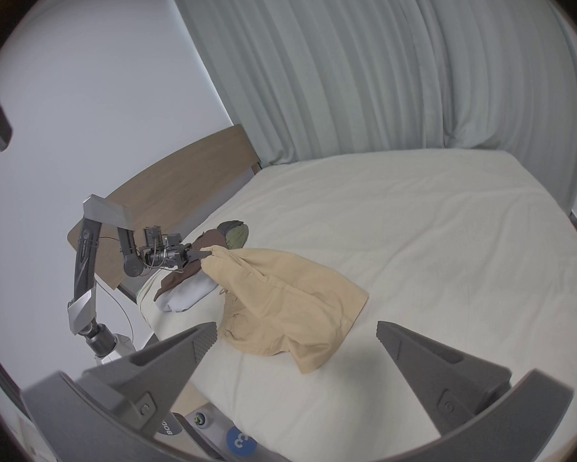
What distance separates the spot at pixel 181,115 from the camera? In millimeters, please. 1025
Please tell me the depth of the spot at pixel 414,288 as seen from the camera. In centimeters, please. 31.0
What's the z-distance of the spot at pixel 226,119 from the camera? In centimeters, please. 135.1
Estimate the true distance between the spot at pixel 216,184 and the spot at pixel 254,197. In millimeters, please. 389
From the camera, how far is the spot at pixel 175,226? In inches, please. 39.0
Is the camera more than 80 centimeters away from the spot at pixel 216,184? Yes.
